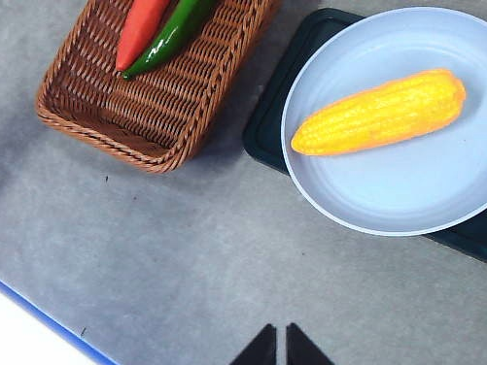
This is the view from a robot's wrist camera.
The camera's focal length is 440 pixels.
| width of the orange-yellow corn | 4 cm. |
| the orange-yellow corn at (x=380, y=112) / the blue plate at (x=426, y=184) distance | 7 cm. |
| the orange-yellow corn maximum length | 14 cm. |
| nearest to cam (the orange-yellow corn|the brown wicker basket) | The orange-yellow corn. |
| range to the blue plate | 35 cm. |
